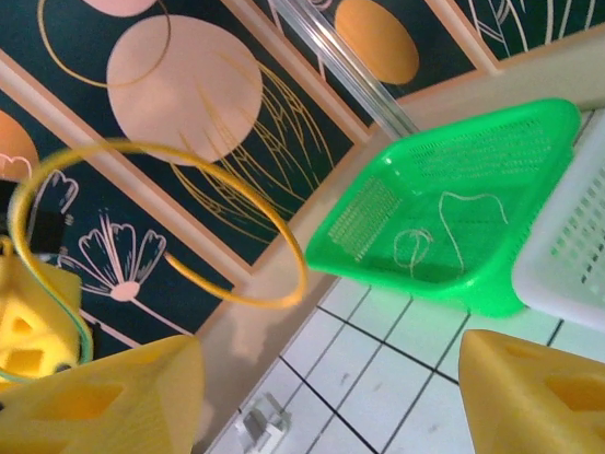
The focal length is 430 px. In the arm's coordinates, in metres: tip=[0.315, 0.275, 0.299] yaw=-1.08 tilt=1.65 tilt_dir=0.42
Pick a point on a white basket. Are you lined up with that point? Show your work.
White basket: at (593, 265)
Spot straight below the gripper: below the picture
Gap right in the picture ≈ 0.087 m
Gap up in the picture ≈ 0.219 m
Picture right, in the arm's axes = (cos(yaw), sin(yaw)) = (cos(-1.08), sin(-1.08)) = (0.471, -0.882)
Picture up, in the arm's axes = (-sin(yaw), cos(yaw)) = (0.882, 0.471)
Move = gap right × picture right + gap up × picture up = 0.087 × (0.471, -0.882) + 0.219 × (0.882, 0.471) = (0.234, 0.026) m
Target = tip + move = (0.315, 0.275) + (0.234, 0.026) = (0.549, 0.301) m
Length of the move = √(0.234² + 0.026²) = 0.235 m
Lined up (within 0.02 m)? 0.235 ≥ 0.02, so no
